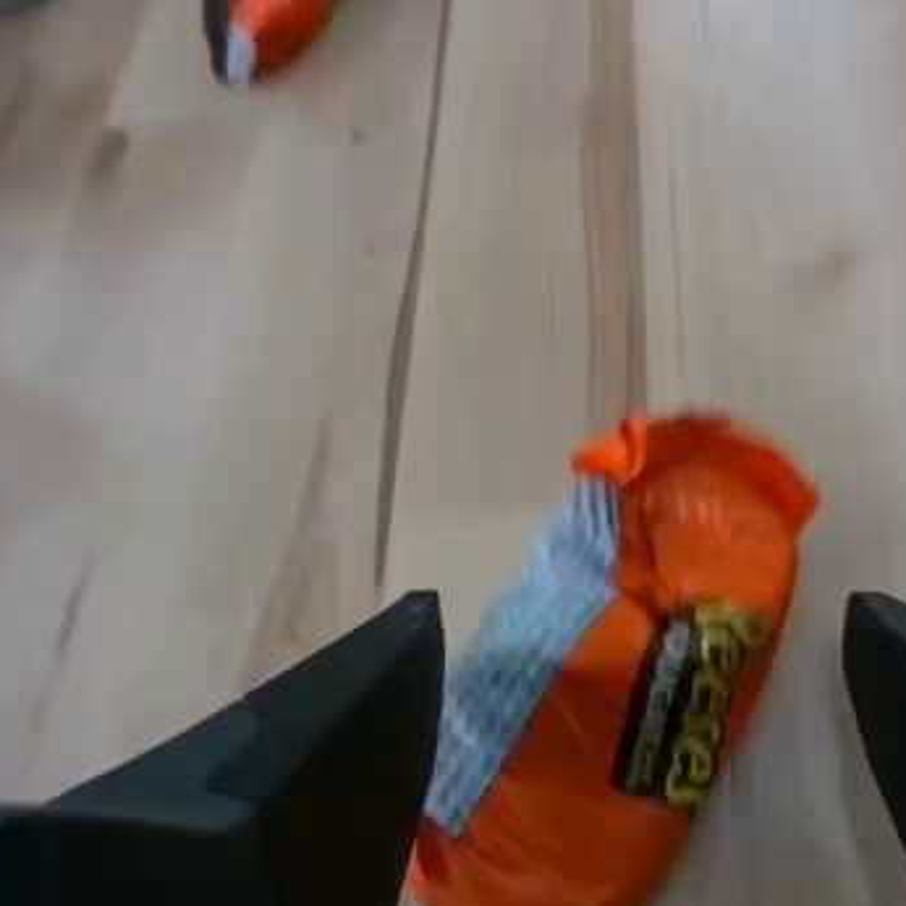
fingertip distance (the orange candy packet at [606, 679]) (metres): 0.009
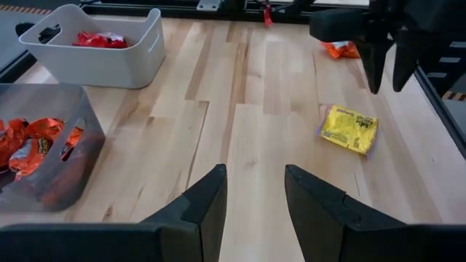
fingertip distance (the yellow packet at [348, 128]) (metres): 0.279
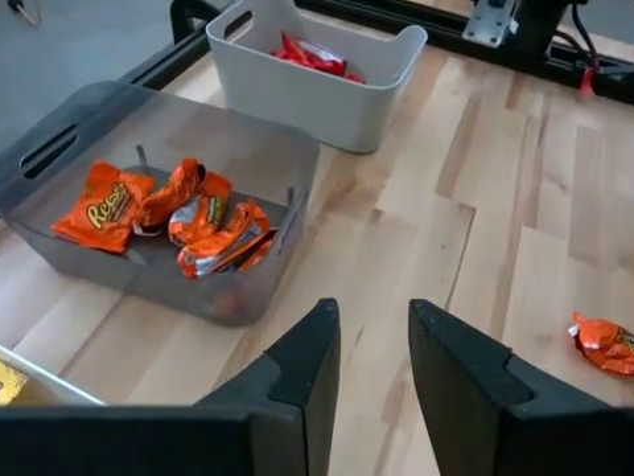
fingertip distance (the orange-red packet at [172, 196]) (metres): 0.268
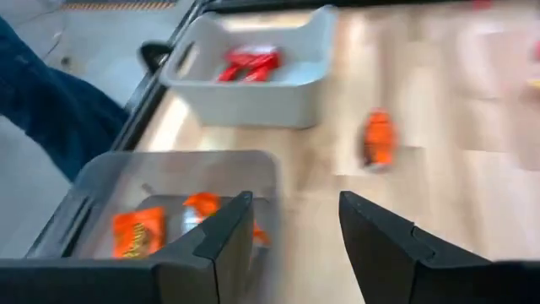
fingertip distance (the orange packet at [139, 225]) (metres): 0.234
